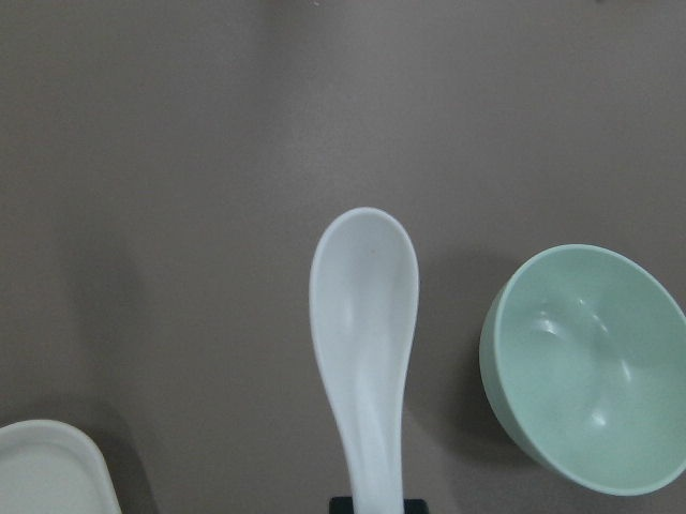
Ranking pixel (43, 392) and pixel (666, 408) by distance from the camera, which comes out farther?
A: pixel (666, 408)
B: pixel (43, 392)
A
